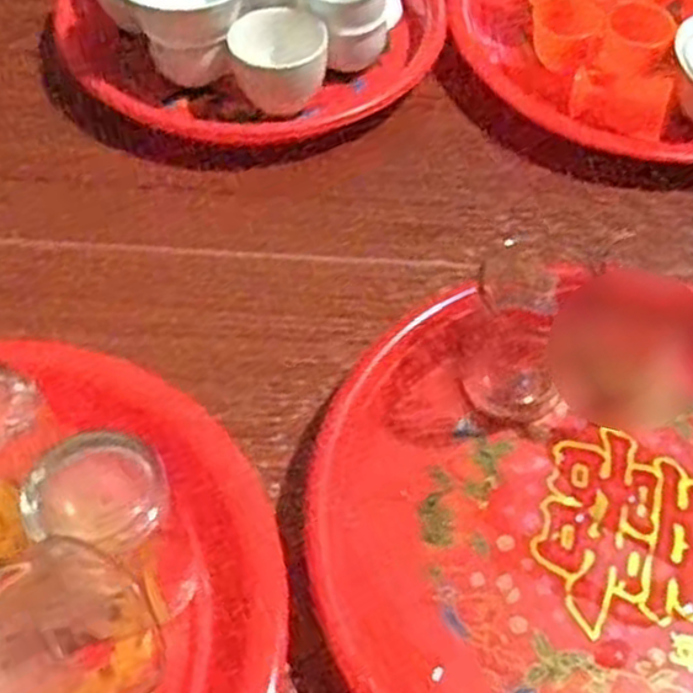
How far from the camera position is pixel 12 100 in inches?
23.65

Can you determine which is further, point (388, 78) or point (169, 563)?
point (388, 78)

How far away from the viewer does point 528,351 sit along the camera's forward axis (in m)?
0.47

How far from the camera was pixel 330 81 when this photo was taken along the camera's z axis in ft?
1.90

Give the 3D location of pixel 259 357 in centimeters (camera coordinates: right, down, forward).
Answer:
(-4.4, 0.5, 50.5)

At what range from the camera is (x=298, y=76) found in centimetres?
56.2

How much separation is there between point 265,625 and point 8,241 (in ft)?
0.82

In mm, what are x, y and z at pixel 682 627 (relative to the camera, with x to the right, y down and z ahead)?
(142, 118, 412)

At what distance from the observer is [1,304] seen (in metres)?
0.52

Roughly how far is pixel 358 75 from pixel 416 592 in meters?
0.32

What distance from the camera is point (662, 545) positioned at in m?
0.43

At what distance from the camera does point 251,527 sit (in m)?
0.42

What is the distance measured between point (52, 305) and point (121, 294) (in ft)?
0.12

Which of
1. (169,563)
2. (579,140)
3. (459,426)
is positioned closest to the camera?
(169,563)

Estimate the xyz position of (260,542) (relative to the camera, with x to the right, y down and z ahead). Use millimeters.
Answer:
(-35, 80, 420)

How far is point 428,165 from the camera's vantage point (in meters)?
0.56

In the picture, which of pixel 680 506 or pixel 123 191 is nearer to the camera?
pixel 680 506

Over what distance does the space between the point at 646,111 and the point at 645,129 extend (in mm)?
11

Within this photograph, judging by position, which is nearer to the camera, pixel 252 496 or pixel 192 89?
pixel 252 496

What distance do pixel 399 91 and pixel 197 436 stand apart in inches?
9.98

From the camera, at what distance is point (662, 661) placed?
15.98 inches

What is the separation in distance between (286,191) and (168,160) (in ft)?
0.24

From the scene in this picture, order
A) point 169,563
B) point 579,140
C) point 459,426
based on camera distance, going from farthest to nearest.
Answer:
1. point 579,140
2. point 459,426
3. point 169,563
